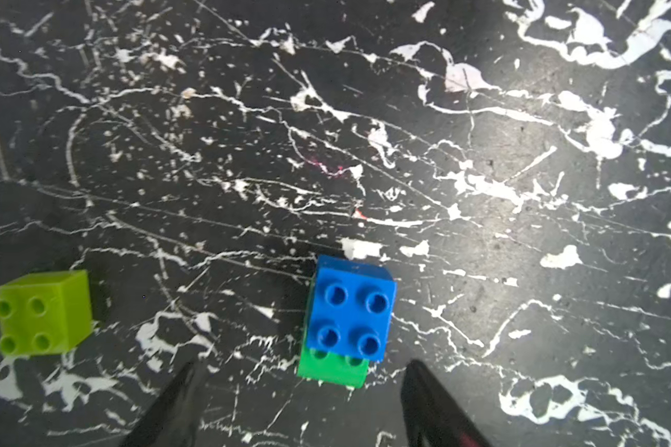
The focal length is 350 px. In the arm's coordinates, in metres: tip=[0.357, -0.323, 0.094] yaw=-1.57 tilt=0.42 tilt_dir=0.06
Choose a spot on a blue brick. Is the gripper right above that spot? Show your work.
Blue brick: at (351, 308)
Where the gripper would land: (310, 314)
Gap right in the image ≈ 0.017 m
Gap up in the image ≈ 0.003 m
Image right, in the arm's axes = (cos(yaw), sin(yaw)) = (cos(-1.57), sin(-1.57)) = (0.001, -1.000)
Image up, in the arm's axes = (-sin(yaw), cos(yaw)) = (1.000, 0.001)
Move = gap right * image right + gap up * image up = 0.017 * (0.001, -1.000) + 0.003 * (1.000, 0.001) = (0.003, -0.017) m
Target = tip + move = (0.357, -0.323) + (0.003, -0.017) = (0.360, -0.340) m
Length of the move = sqrt(0.003^2 + (-0.017)^2) = 0.017 m
Lined up (within 0.02 m)? 0.017 < 0.02, so yes
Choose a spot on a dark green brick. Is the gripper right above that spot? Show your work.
Dark green brick: at (332, 366)
Where the gripper would land: (310, 314)
Gap right in the image ≈ 0.010 m
Gap up in the image ≈ -0.030 m
Image right, in the arm's axes = (cos(yaw), sin(yaw)) = (cos(-1.57), sin(-1.57)) = (0.001, -1.000)
Image up, in the arm's axes = (-sin(yaw), cos(yaw)) = (1.000, 0.001)
Move = gap right * image right + gap up * image up = 0.010 * (0.001, -1.000) + (-0.030) * (1.000, 0.001) = (-0.030, -0.010) m
Target = tip + move = (0.357, -0.323) + (-0.030, -0.010) = (0.327, -0.333) m
Length of the move = sqrt((-0.030)^2 + (-0.010)^2) = 0.032 m
Lined up (within 0.02 m)? 0.032 >= 0.02, so no
